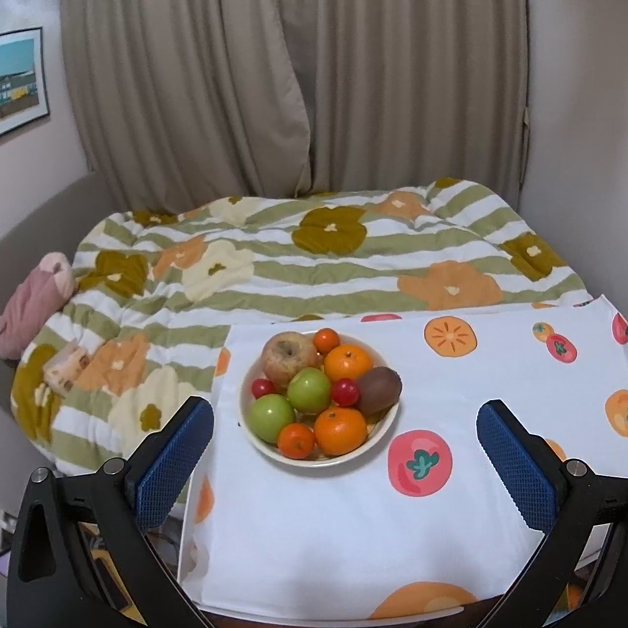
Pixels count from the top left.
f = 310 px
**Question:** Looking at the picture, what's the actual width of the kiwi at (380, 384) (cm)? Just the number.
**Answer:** 5.0

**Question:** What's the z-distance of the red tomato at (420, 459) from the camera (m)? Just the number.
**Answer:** 0.322

